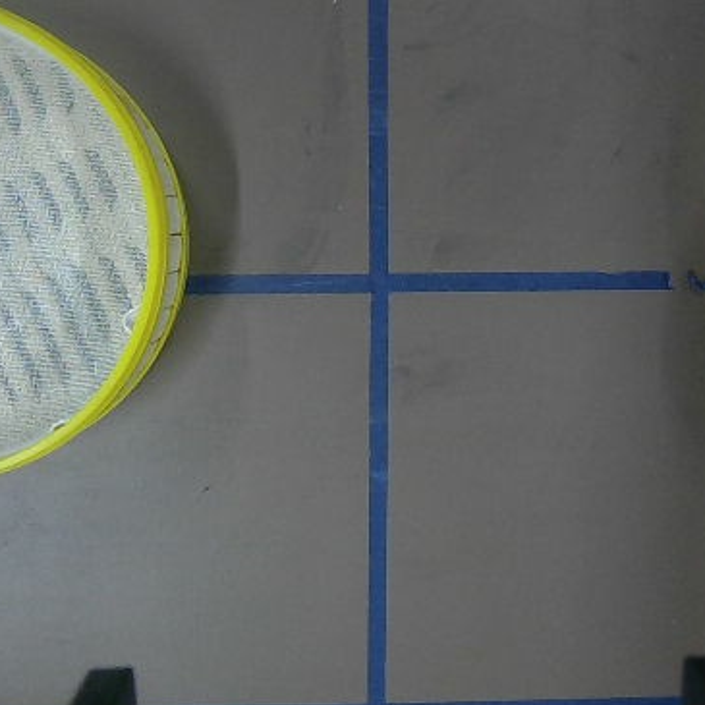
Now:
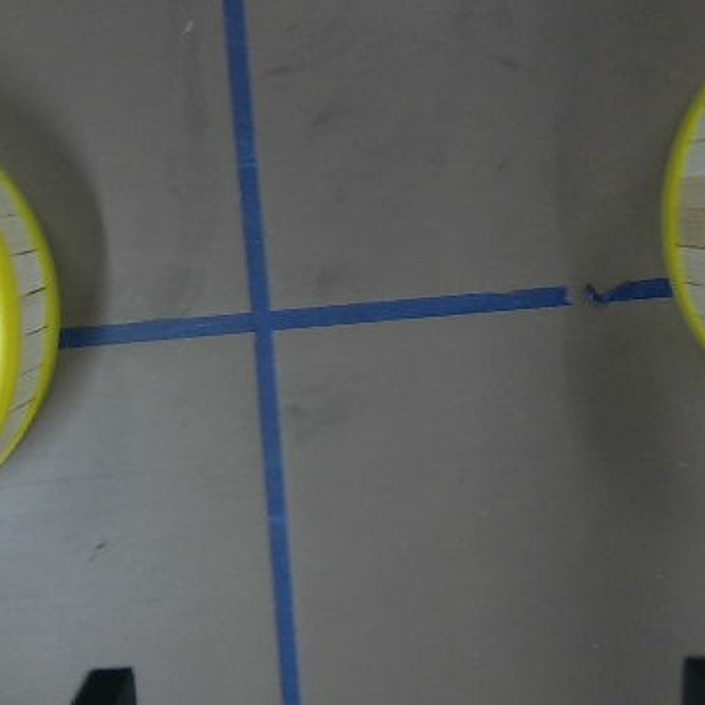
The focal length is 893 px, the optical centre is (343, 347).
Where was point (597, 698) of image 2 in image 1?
[669, 673]
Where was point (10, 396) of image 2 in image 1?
[152, 328]
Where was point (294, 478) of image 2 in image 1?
[396, 436]
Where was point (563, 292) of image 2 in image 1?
[666, 276]
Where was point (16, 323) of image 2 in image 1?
[163, 260]
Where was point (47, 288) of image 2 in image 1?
[182, 234]
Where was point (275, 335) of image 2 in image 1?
[391, 296]
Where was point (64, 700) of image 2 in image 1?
[155, 638]
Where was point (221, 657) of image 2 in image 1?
[310, 607]
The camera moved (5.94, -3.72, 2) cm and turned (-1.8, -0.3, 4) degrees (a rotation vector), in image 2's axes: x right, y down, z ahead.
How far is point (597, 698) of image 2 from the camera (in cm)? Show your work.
Same point in image 1: (669, 673)
Lens distortion: small
With the camera's turn undone = (669, 673) rotated by (1.8, 0.3, -4) degrees = (692, 619)
Disparity in x = 692 - 597 = 95 px
Pixels from centre = 692 - 343 = 349 px
Depth = (focal length · move right - pixels from centre · move ahead) / disparity = (893 · 5.94 - 349 · 2) / 95 = (5304.42 - 698) / 95 = 4606.42 / 95 = 48.5 cm
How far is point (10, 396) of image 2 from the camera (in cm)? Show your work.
Same point in image 1: (152, 328)
Lens distortion: small
With the camera's turn undone = (152, 328) rotated by (1.8, 0.3, -4) degrees = (155, 313)
Disparity in x = 155 - 10 = 145 px
Pixels from centre = 155 - 343 = -188 px
Depth = (focal length · move right - pixels from centre · move ahead) / disparity = (893 · 5.94 - (-188) · 2) / 145 = (5304.42 - (-376)) / 145 = 5680.42 / 145 = 39.2 cm
